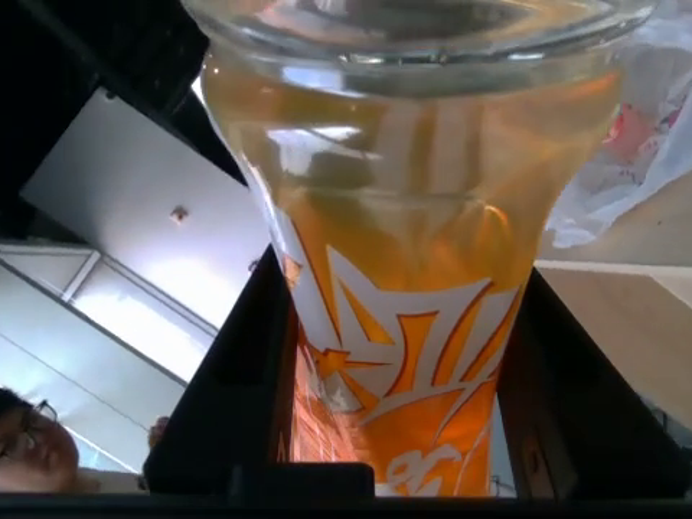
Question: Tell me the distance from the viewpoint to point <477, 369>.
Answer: 9.2 cm.

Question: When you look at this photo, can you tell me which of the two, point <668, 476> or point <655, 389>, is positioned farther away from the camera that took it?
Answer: Point <655, 389>.

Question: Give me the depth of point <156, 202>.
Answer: 381.0 cm.

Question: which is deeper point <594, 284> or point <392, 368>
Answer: Point <594, 284>.

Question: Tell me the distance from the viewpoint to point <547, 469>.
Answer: 7.5 cm.

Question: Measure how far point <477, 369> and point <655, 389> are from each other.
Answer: 157.0 cm.

